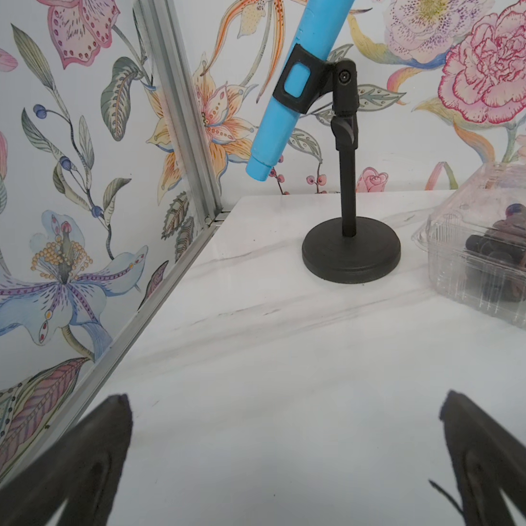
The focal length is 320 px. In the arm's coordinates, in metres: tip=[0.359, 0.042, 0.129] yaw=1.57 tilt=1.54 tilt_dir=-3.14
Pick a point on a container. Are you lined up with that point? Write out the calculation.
Container: at (520, 261)
Where the gripper would land, going straight down: below the image
Error right in the image: about 0.168 m
Error up in the image: about 0.142 m
Image right, in the arm's axes = (cos(yaw), sin(yaw)) = (cos(1.57), sin(1.57)) = (0.001, 1.000)
Image up, in the arm's axes = (-sin(yaw), cos(yaw)) = (-1.000, 0.001)
Move = error right * image right + error up * image up = 0.168 * (0.001, 1.000) + 0.142 * (-1.000, 0.001) = (-0.142, 0.168) m
Target = tip + move = (0.359, 0.042) + (-0.142, 0.168) = (0.217, 0.210) m
Length of the move = sqrt((-0.142)^2 + 0.168^2) = 0.220 m
Lined up (within 0.02 m)? 0.220 >= 0.02, so no
